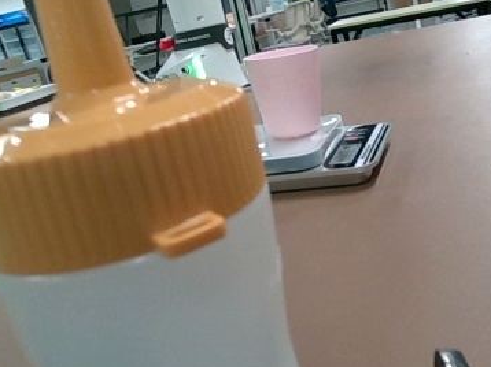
After mirroring the image top-to-bottom, which would appear higher, the bottle near (117, 211) or the pink cup? Answer: the bottle
Considering only the bottle near (117, 211) and the pink cup, is the pink cup in the foreground or the background? Answer: the background
